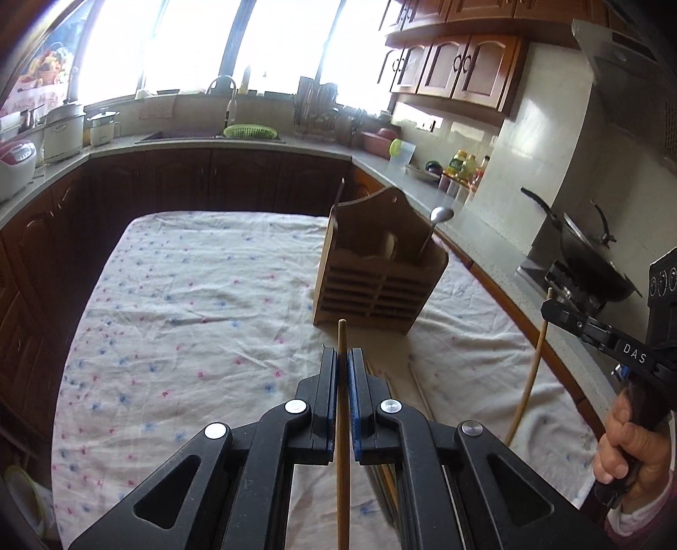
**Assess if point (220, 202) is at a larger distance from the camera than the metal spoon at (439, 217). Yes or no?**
Yes

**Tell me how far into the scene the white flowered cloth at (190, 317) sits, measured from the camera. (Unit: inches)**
Roughly 11.3 inches

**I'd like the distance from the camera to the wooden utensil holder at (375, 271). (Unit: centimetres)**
Roughly 29.6 centimetres

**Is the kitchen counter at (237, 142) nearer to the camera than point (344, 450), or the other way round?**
Point (344, 450)

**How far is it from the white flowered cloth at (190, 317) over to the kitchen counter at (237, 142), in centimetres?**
Roughly 103.2 centimetres

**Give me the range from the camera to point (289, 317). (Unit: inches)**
Roughly 13.3 inches

